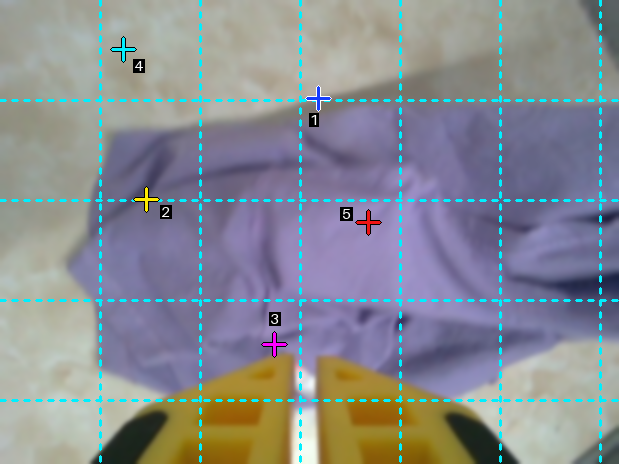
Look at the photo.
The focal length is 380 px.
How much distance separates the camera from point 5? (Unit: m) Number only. 0.263
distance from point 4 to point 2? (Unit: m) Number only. 0.156
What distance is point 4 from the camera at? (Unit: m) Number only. 0.341
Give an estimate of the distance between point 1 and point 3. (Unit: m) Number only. 0.245
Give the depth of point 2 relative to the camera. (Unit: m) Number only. 0.290
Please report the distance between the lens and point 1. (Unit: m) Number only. 0.383
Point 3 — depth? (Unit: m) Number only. 0.277
